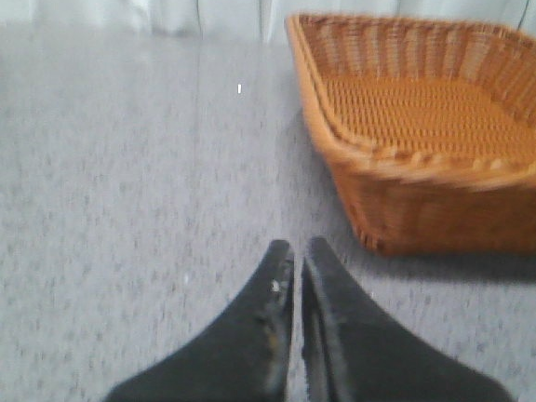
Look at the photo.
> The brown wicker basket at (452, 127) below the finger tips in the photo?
no
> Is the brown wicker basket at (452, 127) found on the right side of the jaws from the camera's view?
yes
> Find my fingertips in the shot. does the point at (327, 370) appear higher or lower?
lower
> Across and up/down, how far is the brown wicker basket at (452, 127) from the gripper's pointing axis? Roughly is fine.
right by 0.13m, down by 0.03m
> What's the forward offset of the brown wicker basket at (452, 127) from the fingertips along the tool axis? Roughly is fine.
0.26m
